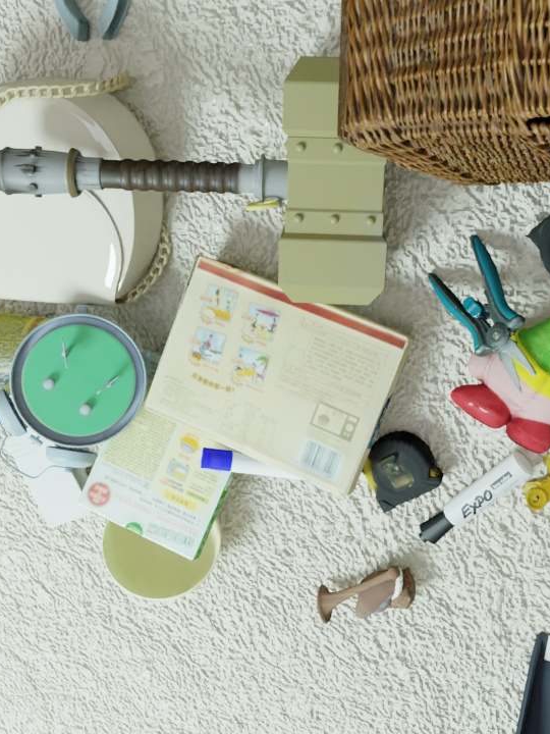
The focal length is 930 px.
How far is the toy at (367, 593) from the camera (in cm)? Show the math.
Edges: (317, 607), (415, 583)
True size ~ 9.8 cm
Apparent size = sqrt((415 - 317)**2 + (607 - 583)**2) = 101 px
Distance = focal length * true size / apparent size = 930 * 9.8 / 101 = 90.2 cm
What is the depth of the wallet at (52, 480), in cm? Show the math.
Edges: (47, 445), (47, 526)
True size ~ 8.7 cm
Apparent size = 526 - 445 = 81 px
Distance = focal length * true size / apparent size = 930 * 8.7 / 81 = 99.9 cm
